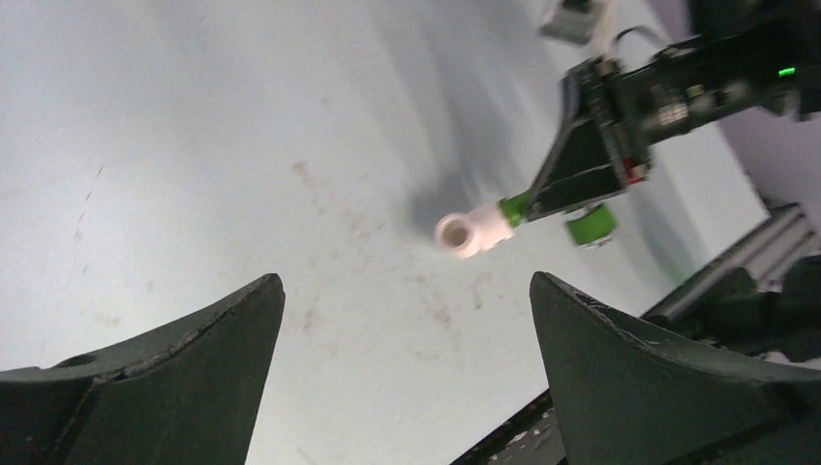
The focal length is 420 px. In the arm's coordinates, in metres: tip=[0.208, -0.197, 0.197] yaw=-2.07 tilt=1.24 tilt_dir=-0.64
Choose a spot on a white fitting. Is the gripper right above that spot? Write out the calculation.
White fitting: at (471, 232)
Spot straight below the gripper: (315, 331)
Gap right in the image ≈ 0.113 m
Gap up in the image ≈ 0.079 m
Image right, in the arm's axes = (cos(yaw), sin(yaw)) = (cos(-2.07), sin(-2.07)) = (-0.479, -0.878)
Image up, in the arm's axes = (-sin(yaw), cos(yaw)) = (0.878, -0.479)
Move = gap right · image right + gap up · image up = 0.113 · (-0.479, -0.878) + 0.079 · (0.878, -0.479) = (0.015, -0.137) m
Target = tip + move = (0.208, -0.197) + (0.015, -0.137) = (0.223, -0.334) m
Distance to move = √(0.015² + (-0.137)²) = 0.138 m
Lined up (within 0.02 m)? 0.138 ≥ 0.02, so no
